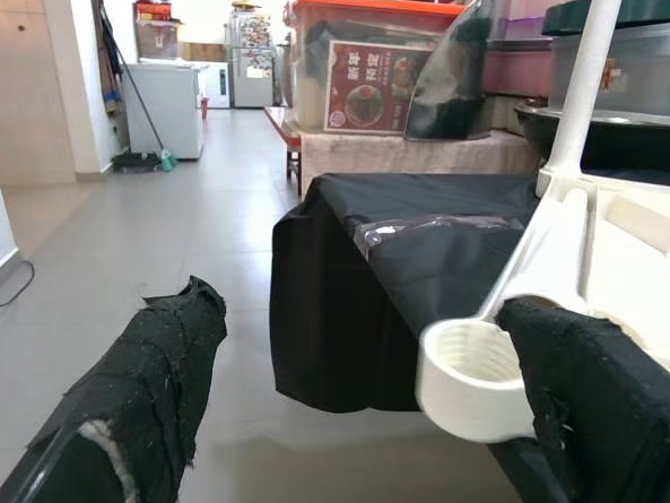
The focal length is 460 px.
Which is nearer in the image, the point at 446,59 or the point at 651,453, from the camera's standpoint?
the point at 651,453

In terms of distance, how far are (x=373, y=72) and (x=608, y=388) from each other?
916 mm

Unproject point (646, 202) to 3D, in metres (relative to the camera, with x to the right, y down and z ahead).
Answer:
(0.284, -0.044, 0.417)

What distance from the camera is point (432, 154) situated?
3.151 ft

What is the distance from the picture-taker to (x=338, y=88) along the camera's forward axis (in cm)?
90.9

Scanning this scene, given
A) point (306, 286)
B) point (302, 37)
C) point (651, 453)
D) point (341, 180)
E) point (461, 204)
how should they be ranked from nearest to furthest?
point (651, 453) → point (461, 204) → point (341, 180) → point (306, 286) → point (302, 37)

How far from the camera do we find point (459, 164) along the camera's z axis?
98.0 centimetres

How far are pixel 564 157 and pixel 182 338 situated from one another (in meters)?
0.643

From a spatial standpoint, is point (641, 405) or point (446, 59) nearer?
point (641, 405)

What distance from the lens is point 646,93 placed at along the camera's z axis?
2.224ft

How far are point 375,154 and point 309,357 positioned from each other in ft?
1.411

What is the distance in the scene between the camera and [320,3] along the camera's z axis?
856 mm

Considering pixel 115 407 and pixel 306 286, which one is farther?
pixel 306 286

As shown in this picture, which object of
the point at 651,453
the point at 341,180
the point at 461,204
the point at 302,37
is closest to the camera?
the point at 651,453

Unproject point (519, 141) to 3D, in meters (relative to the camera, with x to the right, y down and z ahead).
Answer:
(0.392, -0.233, 0.980)

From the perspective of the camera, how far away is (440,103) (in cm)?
92.9

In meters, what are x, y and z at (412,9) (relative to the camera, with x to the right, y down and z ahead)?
(0.148, -0.457, 0.875)

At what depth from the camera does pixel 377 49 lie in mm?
890

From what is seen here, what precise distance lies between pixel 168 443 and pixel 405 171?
923 mm

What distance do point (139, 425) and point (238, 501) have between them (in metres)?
0.901

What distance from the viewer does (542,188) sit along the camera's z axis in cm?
56.3

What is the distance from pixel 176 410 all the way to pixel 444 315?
0.230 m

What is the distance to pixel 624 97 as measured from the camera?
0.711 metres
